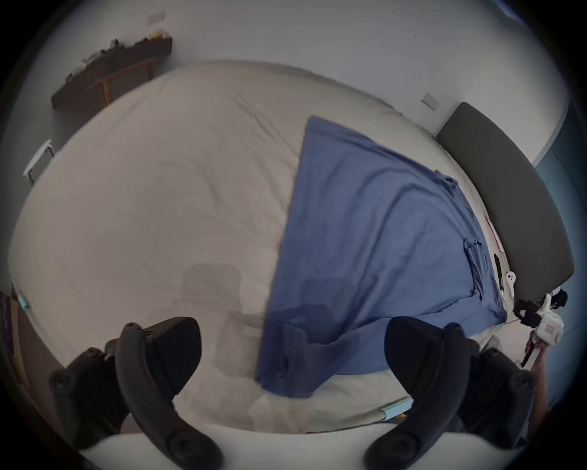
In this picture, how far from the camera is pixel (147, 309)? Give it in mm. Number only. 114
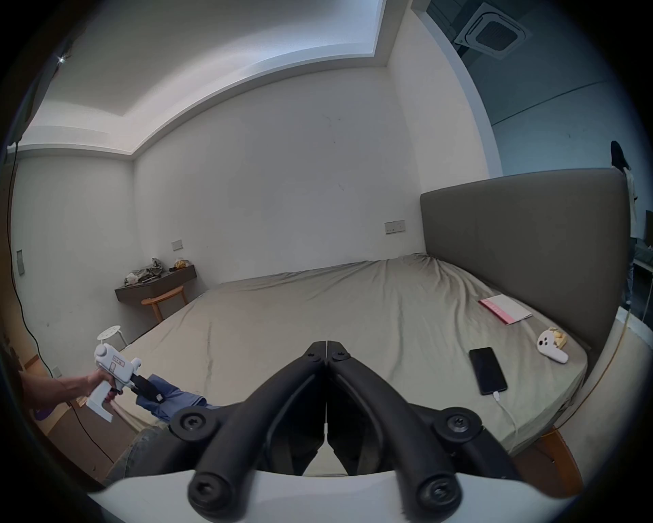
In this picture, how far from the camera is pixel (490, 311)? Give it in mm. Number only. 550
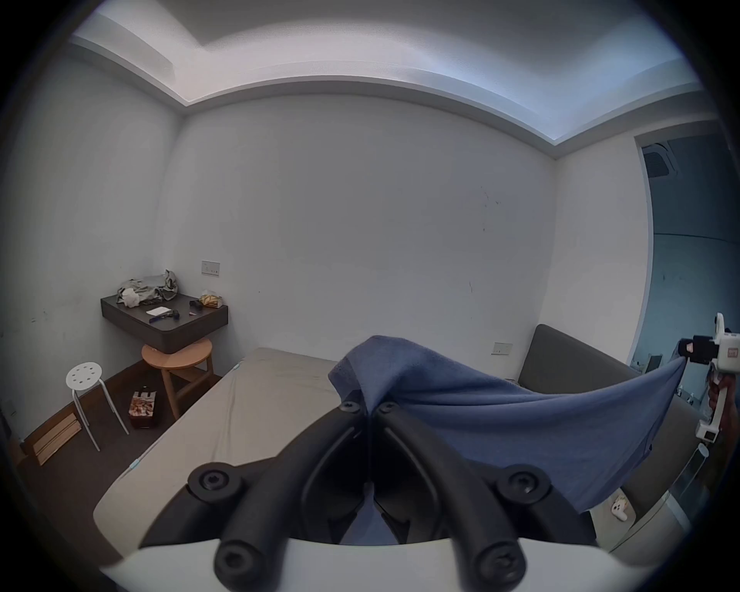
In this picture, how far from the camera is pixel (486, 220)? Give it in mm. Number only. 1250
